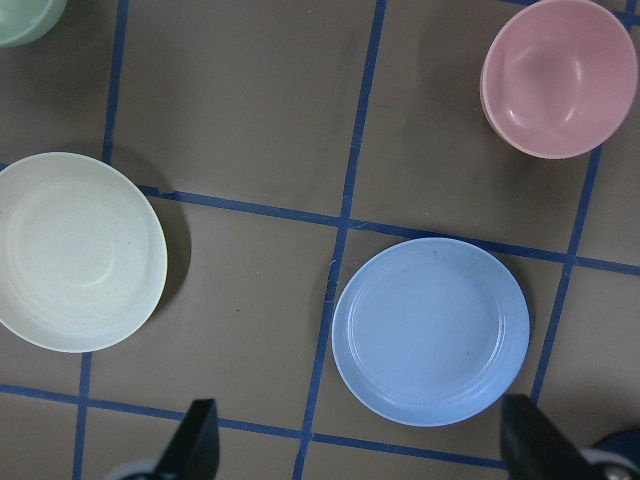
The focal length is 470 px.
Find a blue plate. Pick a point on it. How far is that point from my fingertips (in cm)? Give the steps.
Where the fingertips would meet: pixel (356, 407), depth ≈ 16.0 cm
Blue plate: pixel (430, 331), depth ≈ 49.5 cm
Ahead = object depth - fingertip depth = 49.5 - 16.0 = 33.5 cm
Right of the fingertips ≈ 10.4 cm
Down from the fingertips ≈ 4.0 cm
Total distance = √(ahead² + right² + down²) = √(33.5² + 10.4² + 4.0²) = 35.3 cm
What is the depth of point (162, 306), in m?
0.49
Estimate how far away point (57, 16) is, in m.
0.42
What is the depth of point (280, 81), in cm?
45.8
